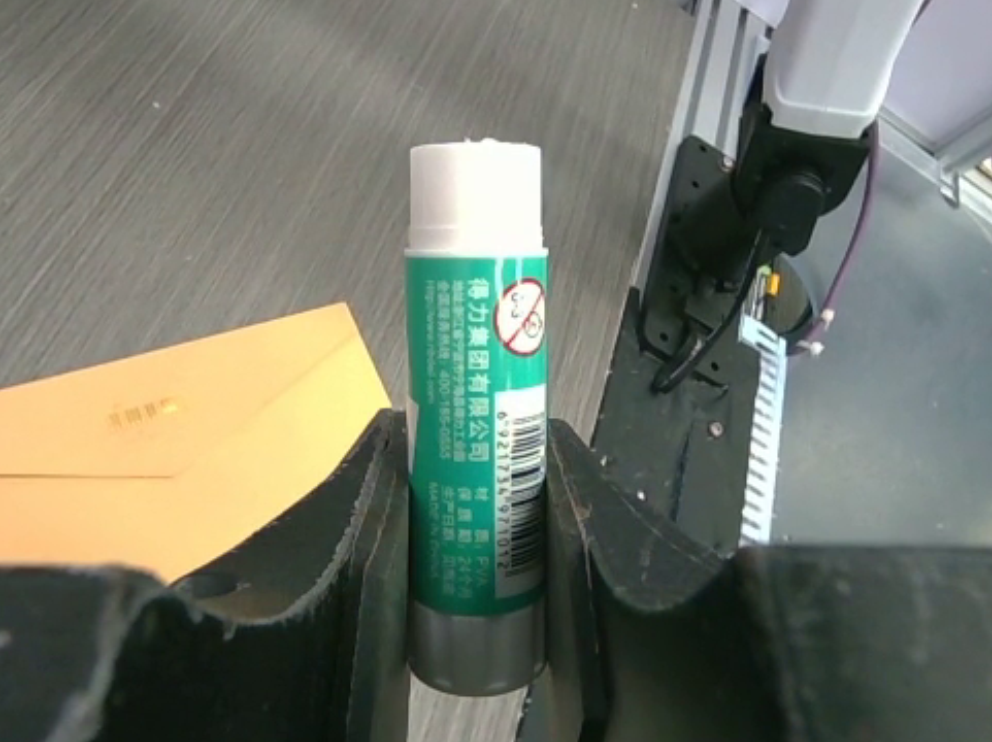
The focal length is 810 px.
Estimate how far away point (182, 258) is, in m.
0.390
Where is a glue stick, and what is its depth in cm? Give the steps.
Position in the image: (475, 192)
Opposite edges: (477, 143), (477, 695)
Apparent size = 695 − 143 = 552 px
Real size ≈ 7.4 cm
Distance = focal length × real size ÷ apparent size = 810 × 7.4 ÷ 552 = 10.9 cm
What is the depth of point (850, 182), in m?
0.443
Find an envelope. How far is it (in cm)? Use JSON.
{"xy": [149, 460], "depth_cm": 34.2}
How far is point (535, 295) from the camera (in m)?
0.106
